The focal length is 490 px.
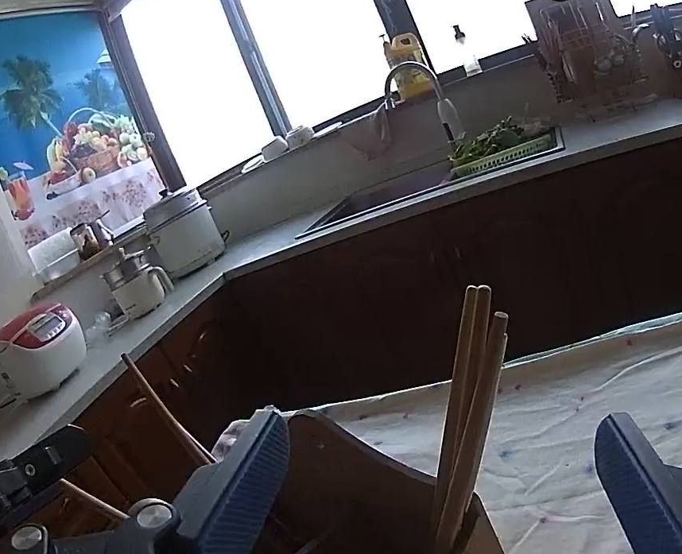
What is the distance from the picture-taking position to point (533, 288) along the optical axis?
1189 mm

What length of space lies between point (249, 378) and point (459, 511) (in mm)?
1436

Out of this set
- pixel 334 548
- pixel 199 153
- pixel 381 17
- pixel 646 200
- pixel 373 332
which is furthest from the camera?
pixel 199 153

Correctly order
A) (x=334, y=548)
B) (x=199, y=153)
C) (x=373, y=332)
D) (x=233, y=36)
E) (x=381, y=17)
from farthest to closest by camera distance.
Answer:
(x=199, y=153) → (x=233, y=36) → (x=381, y=17) → (x=373, y=332) → (x=334, y=548)

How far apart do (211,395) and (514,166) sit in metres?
1.05

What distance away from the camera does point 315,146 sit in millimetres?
1862

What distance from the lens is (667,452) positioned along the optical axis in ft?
0.93

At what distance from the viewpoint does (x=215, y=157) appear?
2.30m

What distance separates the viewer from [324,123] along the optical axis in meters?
2.00

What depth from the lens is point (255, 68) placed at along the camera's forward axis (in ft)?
6.64

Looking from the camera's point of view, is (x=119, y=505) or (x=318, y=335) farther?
(x=318, y=335)

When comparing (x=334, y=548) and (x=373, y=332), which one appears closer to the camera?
(x=334, y=548)

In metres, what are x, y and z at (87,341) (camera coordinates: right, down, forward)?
(-0.900, 0.213, 1.541)

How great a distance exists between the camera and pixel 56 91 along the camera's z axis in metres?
1.82

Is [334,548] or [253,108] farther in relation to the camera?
[253,108]

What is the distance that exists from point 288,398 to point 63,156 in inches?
54.82

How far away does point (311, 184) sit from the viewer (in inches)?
75.93

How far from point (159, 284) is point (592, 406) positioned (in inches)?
57.39

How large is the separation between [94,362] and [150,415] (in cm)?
24.9

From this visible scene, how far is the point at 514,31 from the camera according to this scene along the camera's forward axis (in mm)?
1556

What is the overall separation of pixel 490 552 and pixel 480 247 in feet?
3.54

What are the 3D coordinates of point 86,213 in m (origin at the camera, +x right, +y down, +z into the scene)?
(-1.105, -0.268, 1.887)

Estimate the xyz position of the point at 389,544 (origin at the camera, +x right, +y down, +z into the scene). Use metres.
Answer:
(0.018, 0.129, 0.211)
